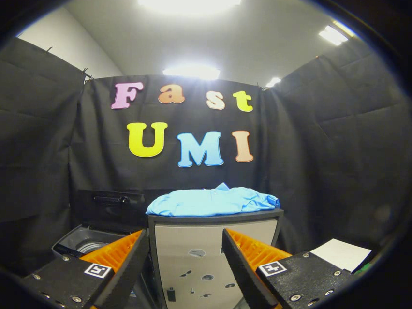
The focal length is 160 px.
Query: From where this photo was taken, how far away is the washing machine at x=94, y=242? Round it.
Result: 50 cm
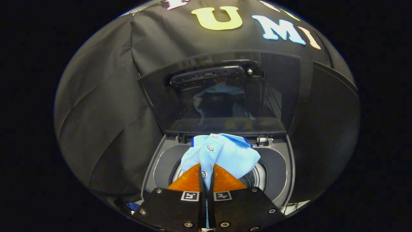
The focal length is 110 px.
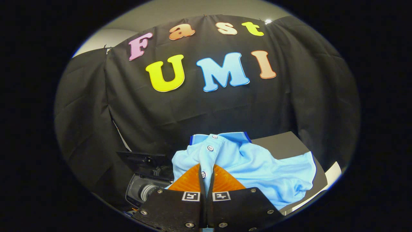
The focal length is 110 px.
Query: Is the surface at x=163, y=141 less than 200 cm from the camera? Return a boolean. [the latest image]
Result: true
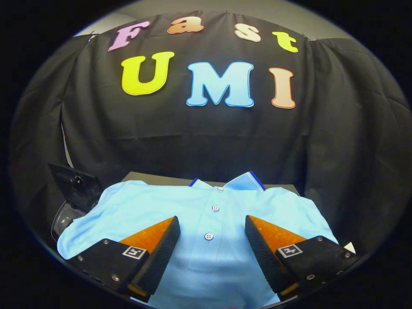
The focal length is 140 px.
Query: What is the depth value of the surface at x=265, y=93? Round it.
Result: 64 cm
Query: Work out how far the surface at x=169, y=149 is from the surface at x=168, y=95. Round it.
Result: 35 cm
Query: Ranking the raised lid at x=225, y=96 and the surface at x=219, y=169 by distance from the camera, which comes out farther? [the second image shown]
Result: the raised lid at x=225, y=96
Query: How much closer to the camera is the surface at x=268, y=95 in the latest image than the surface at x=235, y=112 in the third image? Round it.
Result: 17 cm
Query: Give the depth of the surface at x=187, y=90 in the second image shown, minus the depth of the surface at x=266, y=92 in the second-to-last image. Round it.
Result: -50 cm
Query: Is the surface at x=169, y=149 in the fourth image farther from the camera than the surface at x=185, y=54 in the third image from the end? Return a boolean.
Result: true
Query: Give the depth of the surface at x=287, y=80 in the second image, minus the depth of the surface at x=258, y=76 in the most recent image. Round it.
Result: -45 cm
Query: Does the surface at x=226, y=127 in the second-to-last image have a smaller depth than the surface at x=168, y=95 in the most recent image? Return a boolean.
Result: false
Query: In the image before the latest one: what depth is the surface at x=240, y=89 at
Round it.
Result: 74 cm
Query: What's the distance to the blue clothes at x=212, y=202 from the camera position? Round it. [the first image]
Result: 48 cm
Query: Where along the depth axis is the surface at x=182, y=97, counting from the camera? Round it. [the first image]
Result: 130 cm
